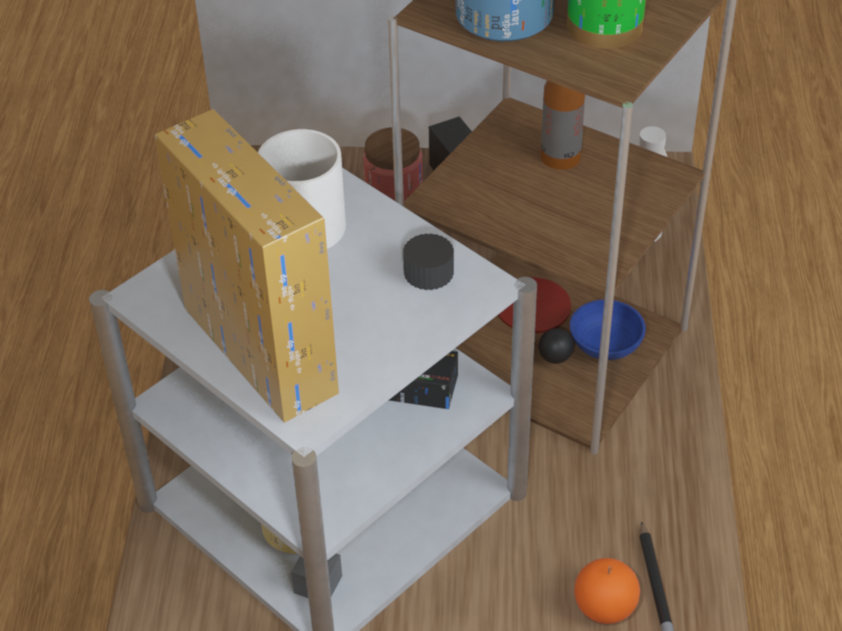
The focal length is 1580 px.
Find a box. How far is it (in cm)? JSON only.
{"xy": [250, 263], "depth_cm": 122.1}
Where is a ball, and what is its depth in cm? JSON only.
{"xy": [556, 345], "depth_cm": 175.3}
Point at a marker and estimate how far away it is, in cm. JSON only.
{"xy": [655, 580], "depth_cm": 156.8}
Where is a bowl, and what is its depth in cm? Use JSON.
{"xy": [622, 329], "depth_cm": 180.8}
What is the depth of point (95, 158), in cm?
321.7
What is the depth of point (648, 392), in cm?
175.7
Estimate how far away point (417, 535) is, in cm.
161.2
